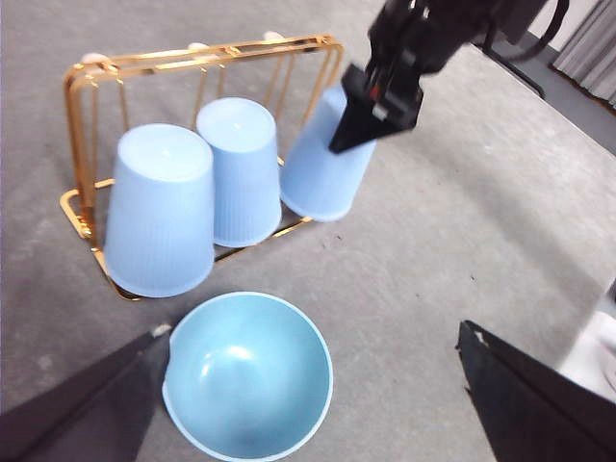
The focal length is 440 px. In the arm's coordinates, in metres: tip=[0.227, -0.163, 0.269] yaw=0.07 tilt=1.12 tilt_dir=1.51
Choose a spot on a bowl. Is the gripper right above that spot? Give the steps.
Bowl: at (248, 384)
Going straight down, the gripper lands: below the image
Offset right in the image: about 0.005 m
Offset up in the image: about 0.086 m
Image right, in the arm's axes = (cos(yaw), sin(yaw)) = (cos(0.07), sin(0.07)) = (0.998, 0.070)
Image up, in the arm's axes = (-sin(yaw), cos(yaw)) = (-0.070, 0.998)
Move = offset right * image right + offset up * image up = 0.005 * (0.998, 0.070) + 0.086 * (-0.070, 0.998) = (-0.001, 0.086) m
New position = tip + move = (0.227, -0.163) + (-0.001, 0.086) = (0.226, -0.077) m
Distance to move = sqrt((-0.001)^2 + 0.086^2) = 0.086 m
Lined up (within 0.02 m)? 0.086 >= 0.02, so no
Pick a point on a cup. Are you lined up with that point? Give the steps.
Cup: at (159, 243)
Going straight down, the gripper lands: below the image
Offset right in the image: about -0.075 m
Offset up in the image: about 0.135 m
Image right, in the arm's axes = (cos(yaw), sin(yaw)) = (cos(0.07), sin(0.07)) = (0.998, 0.070)
Image up, in the arm's axes = (-sin(yaw), cos(yaw)) = (-0.070, 0.998)
Move = offset right * image right + offset up * image up = -0.075 * (0.998, 0.070) + 0.135 * (-0.070, 0.998) = (-0.084, 0.129) m
New position = tip + move = (0.227, -0.163) + (-0.084, 0.129) = (0.143, -0.034) m
Distance to move = sqrt((-0.084)^2 + 0.129^2) = 0.154 m
Lined up (within 0.02 m)? 0.154 >= 0.02, so no
